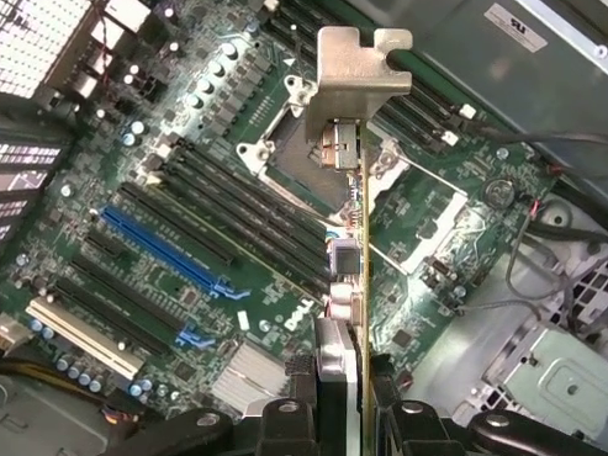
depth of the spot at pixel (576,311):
33.7 cm.
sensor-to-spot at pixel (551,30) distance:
18.2 cm.
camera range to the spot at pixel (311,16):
31.7 cm.
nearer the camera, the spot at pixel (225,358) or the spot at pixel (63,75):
The spot at pixel (63,75).
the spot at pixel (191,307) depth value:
34.4 cm.
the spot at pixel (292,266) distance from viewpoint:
34.0 cm.
